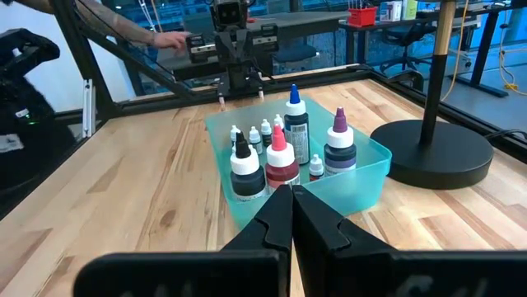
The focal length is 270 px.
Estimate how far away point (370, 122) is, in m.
0.504
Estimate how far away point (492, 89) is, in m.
2.621
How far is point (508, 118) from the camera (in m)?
2.177
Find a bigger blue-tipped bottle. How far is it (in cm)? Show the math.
Position in the image: (297, 119)
Edge pixels: (284, 125), (307, 123)
Size in pixels = sqrt((307 - 284)^2 + (125 - 123)^2) = 23 px
True size: about 3.2 cm
Depth = focal length * true size / size in pixels = 270 * 3.2 / 23 = 37.6 cm
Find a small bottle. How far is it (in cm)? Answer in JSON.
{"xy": [282, 169], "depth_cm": 25.4}
